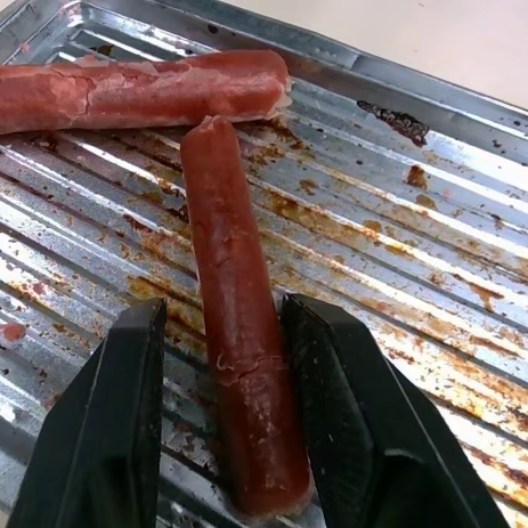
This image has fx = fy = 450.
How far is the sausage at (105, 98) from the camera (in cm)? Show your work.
Actual size ≈ 1.6 cm
Opposite edges: (104, 61), (107, 127)
Size in pixels = √((107 - 104)² + (127 - 61)²) = 66 px
Depth = focal length × actual size / size in pixels = 450 × 1.6 / 66 = 10.9 cm
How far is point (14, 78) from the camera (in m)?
0.112
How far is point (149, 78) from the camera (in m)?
0.116
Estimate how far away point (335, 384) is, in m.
0.067
